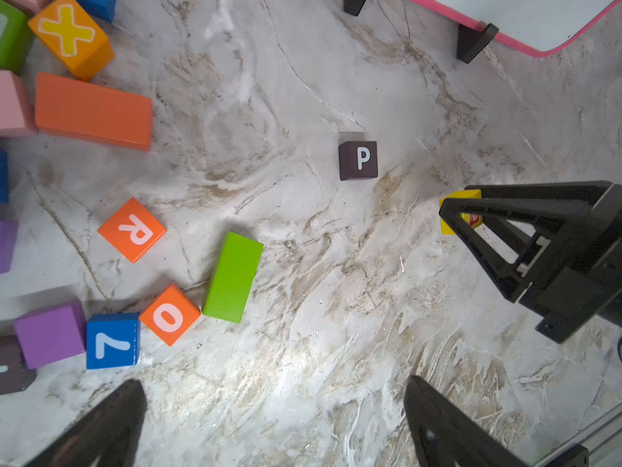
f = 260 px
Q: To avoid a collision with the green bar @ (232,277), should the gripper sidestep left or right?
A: right
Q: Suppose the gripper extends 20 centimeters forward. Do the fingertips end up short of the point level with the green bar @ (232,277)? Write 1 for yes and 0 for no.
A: 0
